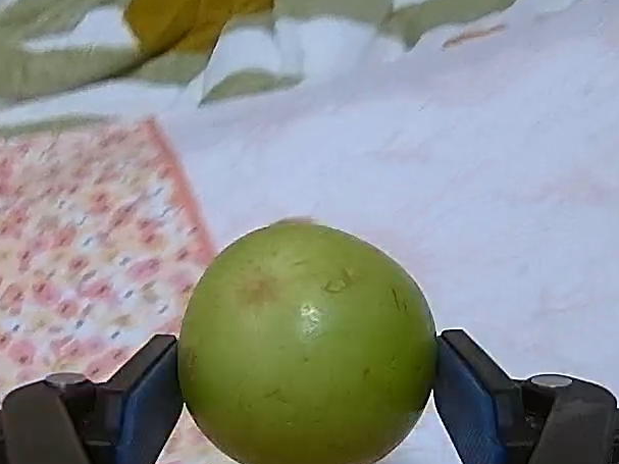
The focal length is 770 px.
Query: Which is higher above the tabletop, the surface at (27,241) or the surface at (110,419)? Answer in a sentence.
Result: It's the surface at (110,419).
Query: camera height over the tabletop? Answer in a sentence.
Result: The camera is at 243 mm.
